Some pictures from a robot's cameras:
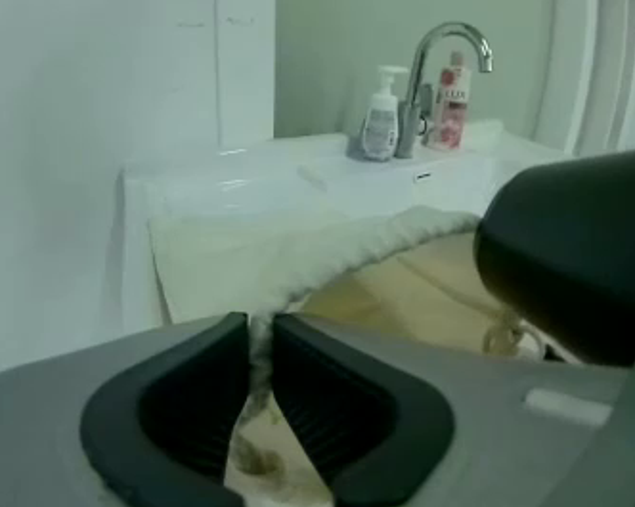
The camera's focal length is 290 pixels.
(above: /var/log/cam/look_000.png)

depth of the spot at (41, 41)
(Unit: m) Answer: around 0.199 m
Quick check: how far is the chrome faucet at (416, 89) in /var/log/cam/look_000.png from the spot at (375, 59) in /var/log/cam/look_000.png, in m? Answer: around 0.235 m
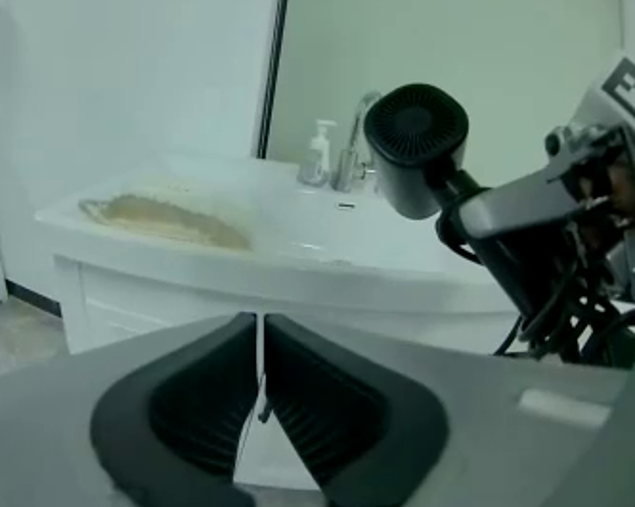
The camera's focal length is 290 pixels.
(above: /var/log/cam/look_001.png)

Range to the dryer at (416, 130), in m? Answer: around 0.184 m
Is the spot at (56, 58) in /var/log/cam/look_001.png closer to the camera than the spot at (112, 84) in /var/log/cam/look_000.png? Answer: nope
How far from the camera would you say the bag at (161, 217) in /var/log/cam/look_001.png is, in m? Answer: around 0.388 m
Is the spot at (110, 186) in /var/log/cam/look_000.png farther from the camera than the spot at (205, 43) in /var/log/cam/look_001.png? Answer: nope
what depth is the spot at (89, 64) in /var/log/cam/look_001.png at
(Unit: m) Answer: around 0.561 m
